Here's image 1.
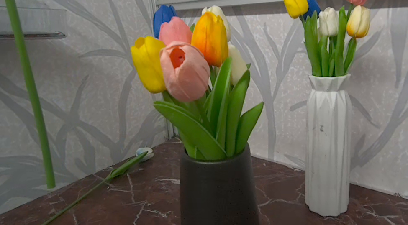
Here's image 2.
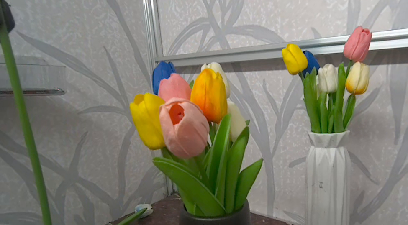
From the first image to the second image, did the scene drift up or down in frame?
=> down
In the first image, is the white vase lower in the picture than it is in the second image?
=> no
